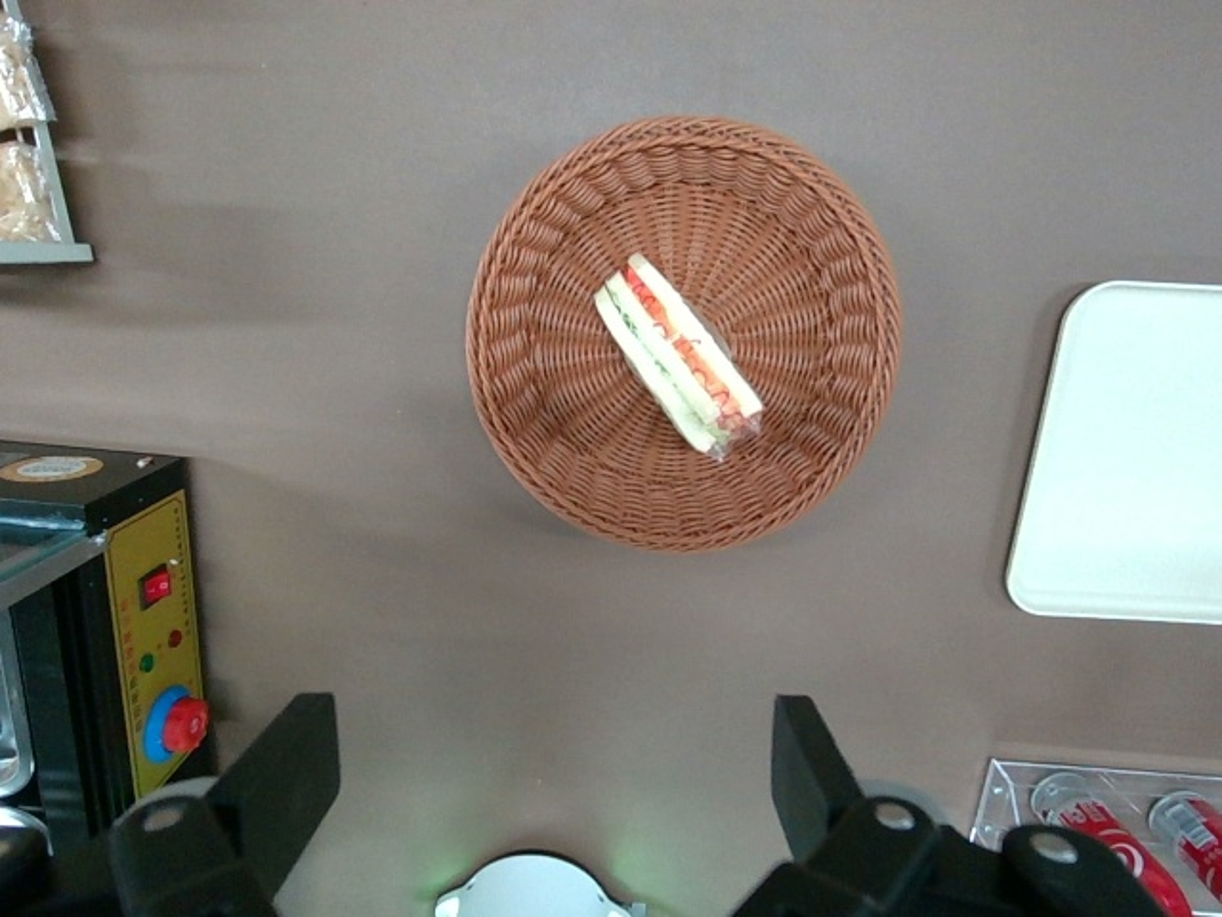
The true width of the round reddish-brown basket is 0.291 metres.
Comparing how far the round reddish-brown basket and the sandwich are from the camera, the nearer is the sandwich.
In camera coordinates, the red knob has a depth of 0.589 metres.
